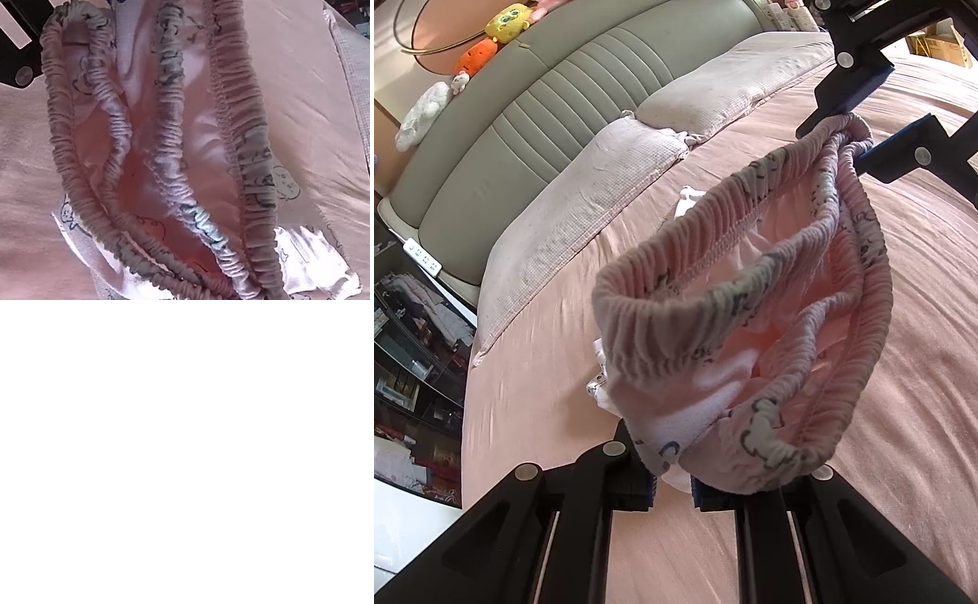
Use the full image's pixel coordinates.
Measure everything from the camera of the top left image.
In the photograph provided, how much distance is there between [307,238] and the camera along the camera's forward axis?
0.285 metres

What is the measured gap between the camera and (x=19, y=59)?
116 millimetres

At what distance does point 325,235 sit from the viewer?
0.991 ft

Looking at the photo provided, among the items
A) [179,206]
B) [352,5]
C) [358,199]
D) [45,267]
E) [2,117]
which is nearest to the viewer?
[179,206]

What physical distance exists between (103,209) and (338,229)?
372mm

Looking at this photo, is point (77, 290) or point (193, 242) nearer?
point (193, 242)

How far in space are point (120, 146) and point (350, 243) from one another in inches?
15.26

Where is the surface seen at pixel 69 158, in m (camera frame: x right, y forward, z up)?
(-0.037, 0.109, -0.001)

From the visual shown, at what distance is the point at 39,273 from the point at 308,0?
0.720 metres

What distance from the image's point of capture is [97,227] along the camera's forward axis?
0.344ft

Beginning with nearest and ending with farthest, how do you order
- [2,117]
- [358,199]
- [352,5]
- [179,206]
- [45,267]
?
[179,206], [45,267], [2,117], [358,199], [352,5]

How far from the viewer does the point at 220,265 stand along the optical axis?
0.099m

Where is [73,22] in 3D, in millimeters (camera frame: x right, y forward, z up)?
(-42, 116, 47)

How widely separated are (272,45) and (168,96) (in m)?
0.416

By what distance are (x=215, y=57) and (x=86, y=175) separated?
0.177 ft

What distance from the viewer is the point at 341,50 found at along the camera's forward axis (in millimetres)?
654

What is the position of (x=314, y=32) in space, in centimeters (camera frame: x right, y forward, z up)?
(23.2, 61.8, 23.7)

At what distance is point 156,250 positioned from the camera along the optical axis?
0.104m

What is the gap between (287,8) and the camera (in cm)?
58.1

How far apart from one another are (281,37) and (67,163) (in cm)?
47.7

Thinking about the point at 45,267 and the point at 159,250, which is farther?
the point at 45,267

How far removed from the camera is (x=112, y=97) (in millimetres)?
117

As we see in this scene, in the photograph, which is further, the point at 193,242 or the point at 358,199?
the point at 358,199
